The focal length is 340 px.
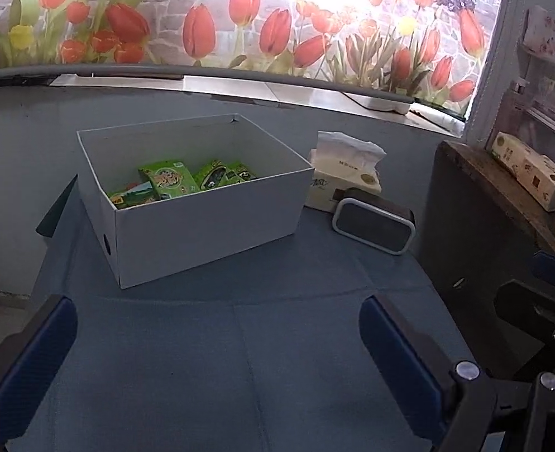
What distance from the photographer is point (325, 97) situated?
2.582 feet

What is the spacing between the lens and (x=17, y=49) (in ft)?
1.377

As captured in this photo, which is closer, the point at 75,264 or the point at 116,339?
the point at 116,339

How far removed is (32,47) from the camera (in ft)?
1.416

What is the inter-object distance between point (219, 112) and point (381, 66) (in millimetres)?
381

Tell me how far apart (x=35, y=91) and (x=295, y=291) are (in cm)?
61.2

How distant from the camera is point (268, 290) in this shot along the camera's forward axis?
44.5 cm

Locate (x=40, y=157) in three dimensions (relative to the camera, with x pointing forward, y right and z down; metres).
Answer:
(0.602, -0.508, -0.142)

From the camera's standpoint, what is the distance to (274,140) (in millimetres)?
534

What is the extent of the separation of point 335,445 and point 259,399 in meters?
0.095

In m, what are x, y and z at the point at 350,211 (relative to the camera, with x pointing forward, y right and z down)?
(0.556, 0.120, -0.022)

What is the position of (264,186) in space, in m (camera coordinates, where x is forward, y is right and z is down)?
(0.435, -0.016, -0.051)

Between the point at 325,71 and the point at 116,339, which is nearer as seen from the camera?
the point at 116,339

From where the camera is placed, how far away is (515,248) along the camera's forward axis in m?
1.204

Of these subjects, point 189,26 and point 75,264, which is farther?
point 189,26

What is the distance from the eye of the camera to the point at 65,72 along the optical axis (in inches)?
18.84

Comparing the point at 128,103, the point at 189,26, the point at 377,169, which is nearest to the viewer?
the point at 189,26

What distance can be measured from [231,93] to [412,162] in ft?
1.662

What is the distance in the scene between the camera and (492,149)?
2.730ft

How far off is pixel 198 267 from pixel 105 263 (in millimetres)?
123

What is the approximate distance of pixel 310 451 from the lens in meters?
0.286

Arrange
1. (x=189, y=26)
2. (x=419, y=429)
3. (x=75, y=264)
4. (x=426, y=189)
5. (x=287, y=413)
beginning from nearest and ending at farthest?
(x=419, y=429)
(x=287, y=413)
(x=75, y=264)
(x=189, y=26)
(x=426, y=189)

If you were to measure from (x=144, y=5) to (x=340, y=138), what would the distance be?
41.1cm
